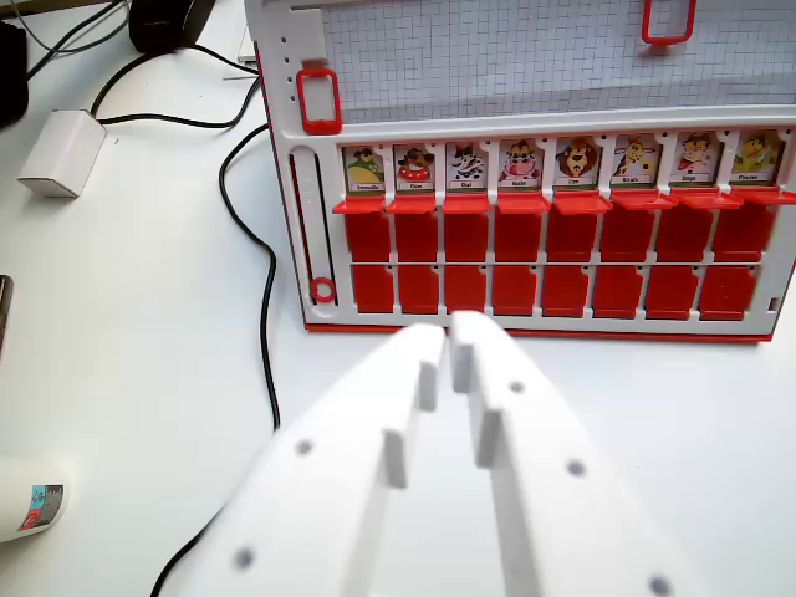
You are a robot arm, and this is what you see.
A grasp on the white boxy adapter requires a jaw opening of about 5.9 cm.
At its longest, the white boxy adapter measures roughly 9.1 cm.
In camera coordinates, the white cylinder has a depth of 25.6 cm.
